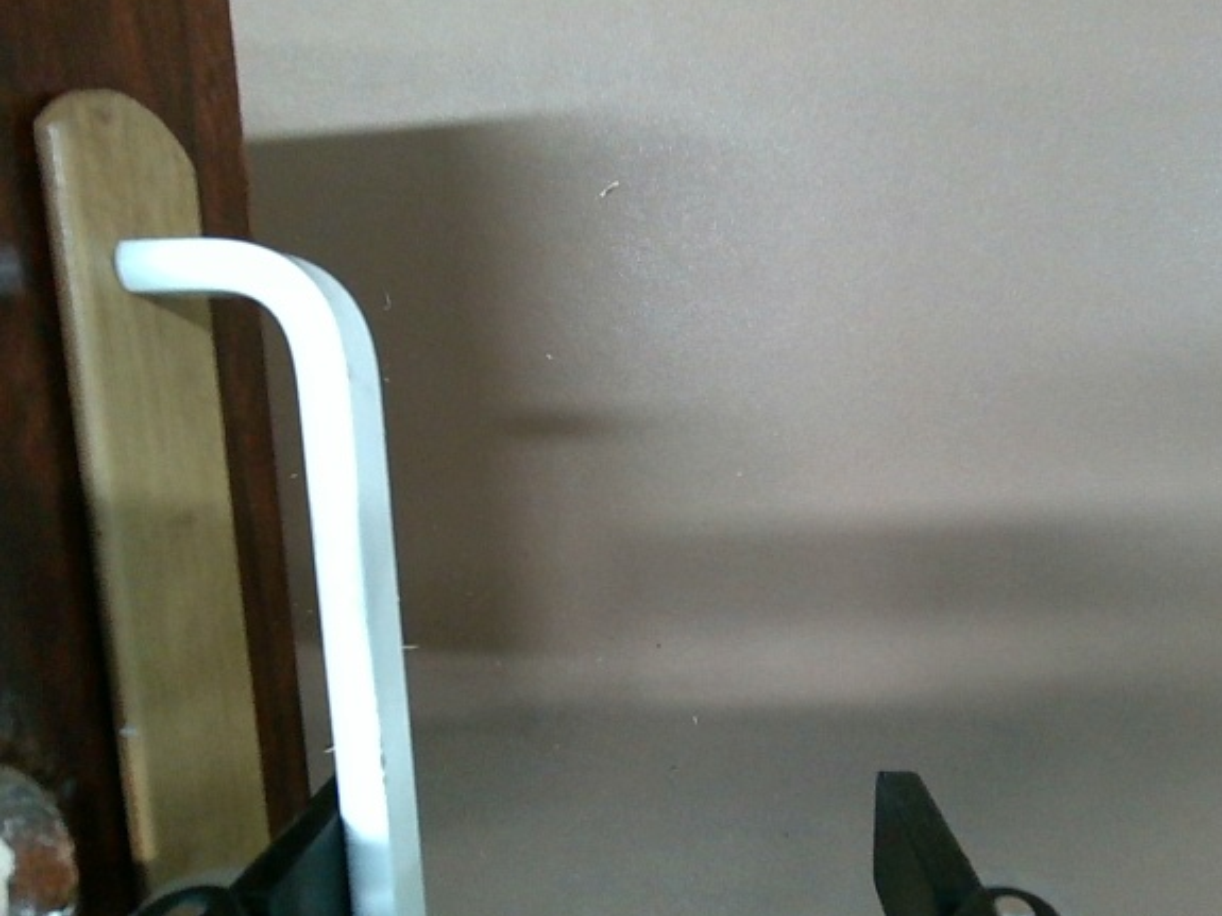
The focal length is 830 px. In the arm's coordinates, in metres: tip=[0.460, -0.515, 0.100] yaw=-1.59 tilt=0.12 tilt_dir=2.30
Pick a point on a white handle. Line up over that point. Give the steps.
White handle: at (319, 315)
Where the gripper would land: (685, 610)
Gap right in the image ≈ -0.036 m
Gap up in the image ≈ 0.093 m
Image right, in the arm's axes = (cos(yaw), sin(yaw)) = (cos(-1.59), sin(-1.59)) = (-0.019, -1.000)
Image up, in the arm's axes = (-sin(yaw), cos(yaw)) = (1.000, -0.019)
Move = gap right × image right + gap up × image up = -0.036 × (-0.019, -1.000) + 0.093 × (1.000, -0.019) = (0.094, 0.034) m
New position = tip + move = (0.460, -0.515) + (0.094, 0.034) = (0.554, -0.481) m
Distance to move = √(0.094² + 0.034²) = 0.100 m
Lined up before moving (within 0.02 m)? 0.100 ≥ 0.02, so no
